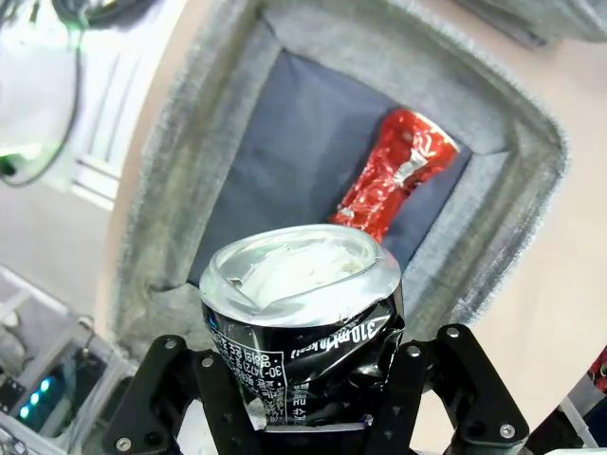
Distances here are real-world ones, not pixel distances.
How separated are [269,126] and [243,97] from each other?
0.029 meters

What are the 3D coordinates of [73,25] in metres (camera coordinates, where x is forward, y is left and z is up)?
(0.304, 0.286, 0.261)

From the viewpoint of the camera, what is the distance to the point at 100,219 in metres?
1.165

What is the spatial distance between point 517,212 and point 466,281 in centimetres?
6.1

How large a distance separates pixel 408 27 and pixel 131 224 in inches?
8.03

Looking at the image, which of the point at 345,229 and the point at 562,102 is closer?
the point at 345,229

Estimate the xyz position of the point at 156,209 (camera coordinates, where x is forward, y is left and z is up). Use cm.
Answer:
(21.8, 9.9, 1.7)

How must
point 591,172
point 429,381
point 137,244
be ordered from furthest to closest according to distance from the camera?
point 591,172, point 137,244, point 429,381

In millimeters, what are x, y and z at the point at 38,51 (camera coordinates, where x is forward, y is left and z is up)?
(270, 303, 209)

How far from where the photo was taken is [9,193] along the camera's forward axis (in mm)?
1135

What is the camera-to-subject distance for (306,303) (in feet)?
0.309

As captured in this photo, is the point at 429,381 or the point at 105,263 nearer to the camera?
the point at 429,381

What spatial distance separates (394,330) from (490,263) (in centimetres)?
14.0

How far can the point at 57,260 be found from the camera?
1.232 metres

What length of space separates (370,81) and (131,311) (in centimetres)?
24.8

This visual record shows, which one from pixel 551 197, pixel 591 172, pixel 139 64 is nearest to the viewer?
pixel 551 197

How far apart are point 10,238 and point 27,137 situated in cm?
138.1

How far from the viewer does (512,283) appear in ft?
0.948

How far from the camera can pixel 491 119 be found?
21.7cm

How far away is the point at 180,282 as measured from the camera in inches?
11.10

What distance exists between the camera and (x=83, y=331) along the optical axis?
1256mm

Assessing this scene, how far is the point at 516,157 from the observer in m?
0.216

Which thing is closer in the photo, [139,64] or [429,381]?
[429,381]
